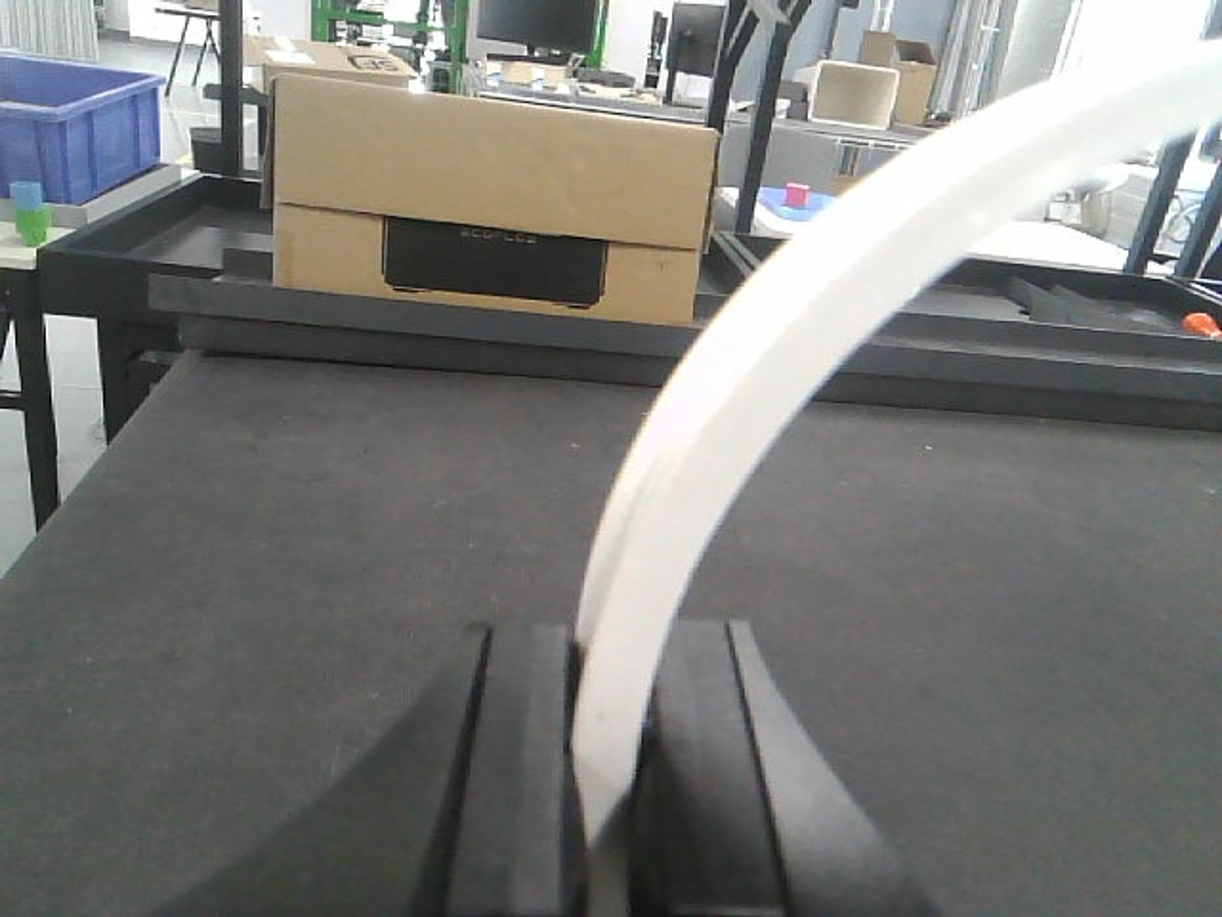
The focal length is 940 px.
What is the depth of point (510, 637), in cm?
10.2
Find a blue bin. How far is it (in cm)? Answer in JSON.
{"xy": [79, 123], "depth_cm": 149.4}
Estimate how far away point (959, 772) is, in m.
0.572
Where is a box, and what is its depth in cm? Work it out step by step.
Position in the image: (440, 199)
Edges: (275, 180), (704, 226)
Apparent size = √((704 − 275)² + (226 − 180)²) = 431 px
True size ≈ 45.0 cm
Depth = focal length × true size ÷ apparent size = 940 × 45.0 ÷ 431 = 98.1 cm
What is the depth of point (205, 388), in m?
0.934
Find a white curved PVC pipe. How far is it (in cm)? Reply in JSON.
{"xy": [905, 224], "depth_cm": 8.4}
